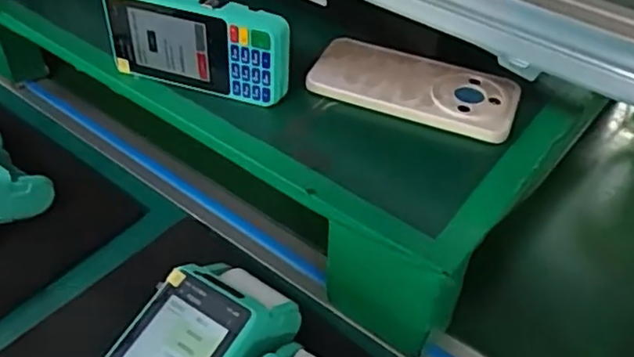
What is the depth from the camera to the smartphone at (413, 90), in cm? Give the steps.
Edges: (315, 61), (514, 115)
True span parallel to the image plane ≈ 16.9 cm
Apparent span = √((514 − 315)² + (115 − 61)²) = 206 px
Focal length ≈ 610 px
Distance from the camera = focal length × true span / apparent span = 610 × 16.9 / 206 = 50.0 cm
